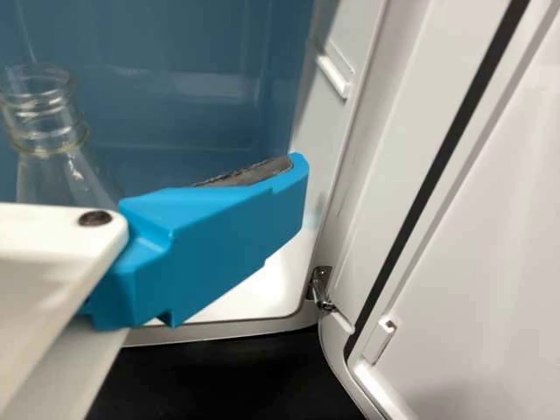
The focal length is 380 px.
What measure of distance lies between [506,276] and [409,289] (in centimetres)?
5.0

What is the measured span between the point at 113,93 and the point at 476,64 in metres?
0.317

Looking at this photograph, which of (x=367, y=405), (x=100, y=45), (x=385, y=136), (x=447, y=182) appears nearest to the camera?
(x=447, y=182)

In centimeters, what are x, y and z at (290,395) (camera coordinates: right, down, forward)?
(1.0, 12.4, 25.7)

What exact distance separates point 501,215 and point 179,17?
29.0cm

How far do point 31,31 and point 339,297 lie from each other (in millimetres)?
308

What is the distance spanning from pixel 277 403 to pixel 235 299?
73 mm

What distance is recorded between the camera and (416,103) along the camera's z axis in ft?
0.499

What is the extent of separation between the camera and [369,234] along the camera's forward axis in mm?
195

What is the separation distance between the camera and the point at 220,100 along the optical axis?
0.375 m

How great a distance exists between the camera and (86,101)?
0.352 meters

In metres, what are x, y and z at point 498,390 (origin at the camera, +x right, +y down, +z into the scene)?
(0.094, 0.076, 0.163)

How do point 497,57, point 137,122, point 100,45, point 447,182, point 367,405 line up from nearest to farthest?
point 497,57 < point 447,182 < point 367,405 < point 100,45 < point 137,122

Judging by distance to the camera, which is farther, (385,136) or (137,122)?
(137,122)

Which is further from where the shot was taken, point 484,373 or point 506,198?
point 484,373

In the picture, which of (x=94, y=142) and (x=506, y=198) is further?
(x=94, y=142)

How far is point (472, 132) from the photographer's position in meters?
0.134

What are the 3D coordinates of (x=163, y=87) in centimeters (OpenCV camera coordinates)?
(-10.5, -11.5, 35.7)

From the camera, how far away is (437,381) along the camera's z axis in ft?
0.630

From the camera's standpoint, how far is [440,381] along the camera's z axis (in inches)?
7.47

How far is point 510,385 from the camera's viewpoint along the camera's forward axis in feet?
0.515

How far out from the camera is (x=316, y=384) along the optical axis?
264 mm

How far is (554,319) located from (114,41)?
34.9 cm
